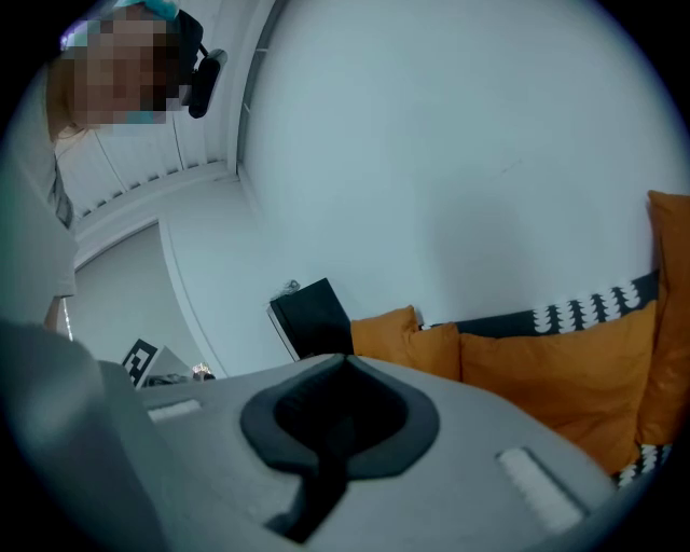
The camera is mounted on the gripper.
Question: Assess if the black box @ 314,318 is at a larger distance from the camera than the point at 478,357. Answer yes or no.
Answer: Yes.

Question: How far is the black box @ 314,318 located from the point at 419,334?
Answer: 64.5 cm.

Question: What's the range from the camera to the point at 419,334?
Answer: 51.1 cm.

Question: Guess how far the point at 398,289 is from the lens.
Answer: 68.1 cm.

